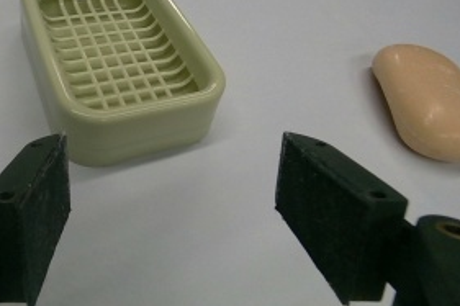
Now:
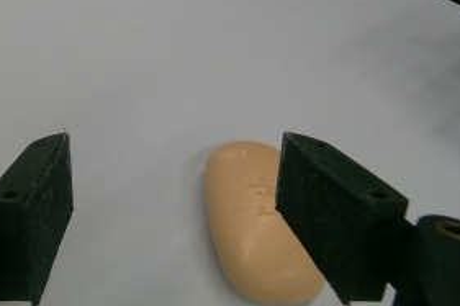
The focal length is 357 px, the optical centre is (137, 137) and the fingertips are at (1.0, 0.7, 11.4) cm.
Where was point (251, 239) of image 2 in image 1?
[437, 105]
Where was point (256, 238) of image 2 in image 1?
[443, 104]
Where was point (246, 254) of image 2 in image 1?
[429, 116]
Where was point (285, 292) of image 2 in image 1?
[457, 150]
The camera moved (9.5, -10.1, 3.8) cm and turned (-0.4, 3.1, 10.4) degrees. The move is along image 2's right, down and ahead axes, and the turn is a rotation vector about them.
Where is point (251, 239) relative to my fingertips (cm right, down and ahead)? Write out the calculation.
In image 1: (437, 105)
Lens distortion: small
With the camera's turn undone = (437, 105) rotated by (0.4, -3.1, -10.4) degrees = (396, 54)
Shift in y = 54 - 239 = -185 px
Pixels from centre = 54 - 137 = -83 px
Depth = (focal length × move down - pixels from centre × move ahead) / shift = (357 × (-10.1) - (-83) × 3.8) / (-185) = (-3605.7 - (-315.4)) / (-185) = -3290.3 / (-185) = 17.8 cm
Right of the camera = (x - centre x) × depth / focal length = (251 - 137) × 17.8 / 357 = 5.7 cm
Down from the camera = (y - centre y) × depth / focal length = (239 - 137) × 17.8 / 357 = 5.1 cm
Offset = (right, down, depth) - fingertips = (5.7, 5.1, 17.8) - (1.0, 0.7, 11.4) = (4.7, 4.4, 6.4) cm
Between the fingers? no
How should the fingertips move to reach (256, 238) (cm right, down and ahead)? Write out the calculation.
In image 1: (443, 104)
Lens distortion: small
With the camera's turn undone = (443, 104) rotated by (0.4, -3.1, -10.4) degrees = (401, 52)
Shift in y = 52 - 238 = -186 px
Pixels from centre = 52 - 137 = -85 px
Depth = (focal length × move down - pixels from centre × move ahead) / shift = (357 × (-10.1) - (-85) × 3.8) / (-186) = (-3605.7 - (-323)) / (-186) = -3282.7 / (-186) = 17.6 cm
Right of the camera = (x - centre x) × depth / focal length = (256 - 137) × 17.6 / 357 = 5.9 cm
Down from the camera = (y - centre y) × depth / focal length = (238 - 137) × 17.6 / 357 = 5.0 cm
Offset = (right, down, depth) - fingertips = (5.9, 5.0, 17.6) - (1.0, 0.7, 11.4) = (4.9, 4.3, 6.2) cm
Between the fingers? no
